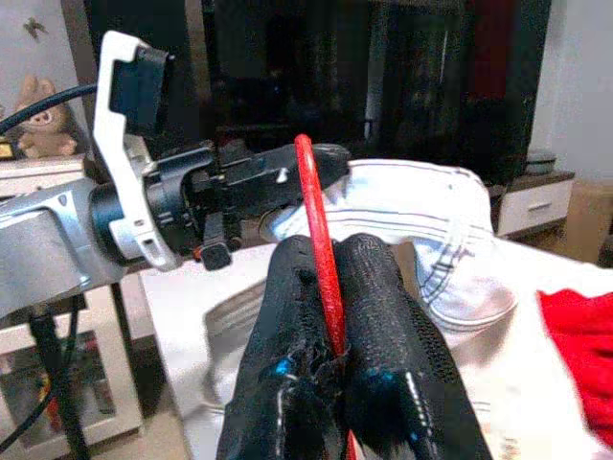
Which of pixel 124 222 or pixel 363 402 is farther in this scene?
pixel 124 222

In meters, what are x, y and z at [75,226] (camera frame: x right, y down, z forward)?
(-0.118, 0.001, 0.195)

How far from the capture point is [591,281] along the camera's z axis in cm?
60.9

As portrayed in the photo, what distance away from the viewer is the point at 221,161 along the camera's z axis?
0.705ft

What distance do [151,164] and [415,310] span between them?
0.185 meters

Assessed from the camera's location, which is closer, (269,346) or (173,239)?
(269,346)

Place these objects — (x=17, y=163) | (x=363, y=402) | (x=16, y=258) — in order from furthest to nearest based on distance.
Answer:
(x=17, y=163) → (x=16, y=258) → (x=363, y=402)

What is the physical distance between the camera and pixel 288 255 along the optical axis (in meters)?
0.084

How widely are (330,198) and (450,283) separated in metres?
0.086

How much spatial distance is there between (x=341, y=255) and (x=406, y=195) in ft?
0.478

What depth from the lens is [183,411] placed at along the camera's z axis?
0.344 m

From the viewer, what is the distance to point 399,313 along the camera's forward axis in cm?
6.4

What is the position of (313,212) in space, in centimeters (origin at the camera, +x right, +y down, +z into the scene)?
(0.1, -0.2, 7.6)

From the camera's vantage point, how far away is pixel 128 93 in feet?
0.604

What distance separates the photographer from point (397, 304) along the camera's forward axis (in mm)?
66

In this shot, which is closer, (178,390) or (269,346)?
(269,346)

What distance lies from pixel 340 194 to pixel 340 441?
0.161m

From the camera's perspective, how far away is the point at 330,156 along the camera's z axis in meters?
0.206

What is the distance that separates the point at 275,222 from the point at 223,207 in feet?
0.099

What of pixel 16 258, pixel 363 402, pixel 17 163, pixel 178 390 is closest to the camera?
pixel 363 402

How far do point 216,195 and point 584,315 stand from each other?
1.433 feet

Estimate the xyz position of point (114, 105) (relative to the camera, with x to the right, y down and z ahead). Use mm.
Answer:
(-93, -56, 185)

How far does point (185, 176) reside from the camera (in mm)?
203
